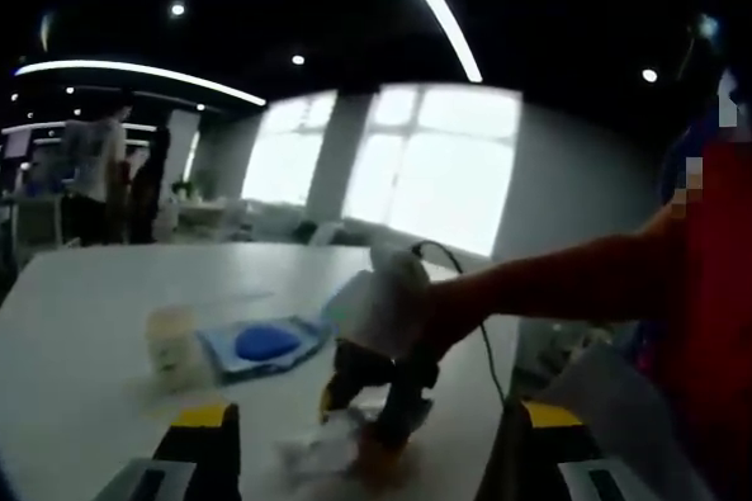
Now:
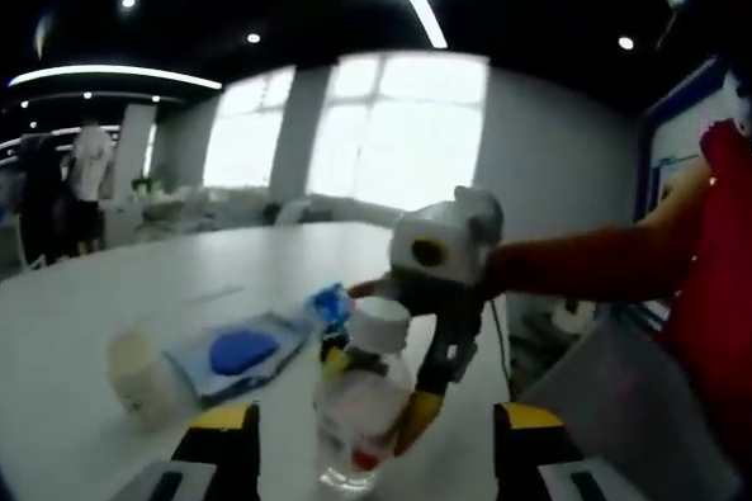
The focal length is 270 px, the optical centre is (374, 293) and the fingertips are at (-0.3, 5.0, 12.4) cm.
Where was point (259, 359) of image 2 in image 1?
[281, 351]
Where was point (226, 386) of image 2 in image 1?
[248, 367]
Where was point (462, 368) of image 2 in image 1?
[434, 377]
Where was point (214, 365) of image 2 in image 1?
[239, 351]
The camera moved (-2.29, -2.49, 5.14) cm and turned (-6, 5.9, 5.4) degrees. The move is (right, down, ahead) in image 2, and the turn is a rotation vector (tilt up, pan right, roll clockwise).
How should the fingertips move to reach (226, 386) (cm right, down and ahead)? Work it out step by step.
Same point in image 1: (248, 367)
Lens distortion: too large to triangulate
Estimated depth ≈ 26.2 cm
Right of the camera ≈ -17.0 cm
Down from the camera ≈ 10.6 cm
Offset = (right, down, depth) - fingertips = (-17.0, 10.6, 26.2) - (-0.3, 5.0, 12.4) = (-16.7, 5.6, 13.8) cm
Would the fingertips close on that exact spot? no
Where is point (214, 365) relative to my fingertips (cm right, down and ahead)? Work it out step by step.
Same point in image 1: (239, 351)
Lens distortion: too large to triangulate
Estimated depth ≈ 28.4 cm
Right of the camera ≈ -19.9 cm
Down from the camera ≈ 9.0 cm
Offset = (right, down, depth) - fingertips = (-19.9, 9.0, 28.4) - (-0.3, 5.0, 12.4) = (-19.6, 4.0, 16.0) cm
Would the fingertips close on that exact spot? no
